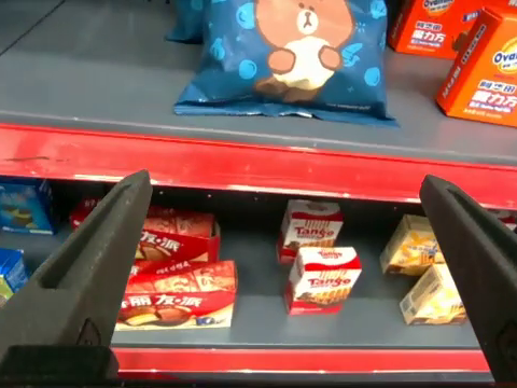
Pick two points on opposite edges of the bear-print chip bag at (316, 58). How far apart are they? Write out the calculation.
True size ≈ 16.5 cm
Opposite edges: (203, 53), (382, 62)
Size in the image = sqrt((382 - 203)^2 + (62 - 53)^2) = 179 px
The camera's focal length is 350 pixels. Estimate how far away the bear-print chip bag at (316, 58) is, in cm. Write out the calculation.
Depth = focal length * true size / size in the image = 350 * 16.5 / 179 = 32.3 cm
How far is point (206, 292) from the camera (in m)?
0.54
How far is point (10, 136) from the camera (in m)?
0.27
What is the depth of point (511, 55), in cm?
33.9
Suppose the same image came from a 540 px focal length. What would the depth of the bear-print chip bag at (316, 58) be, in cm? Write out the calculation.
Depth = focal length * true size / size in the image = 540 * 16.5 / 179 = 49.8 cm
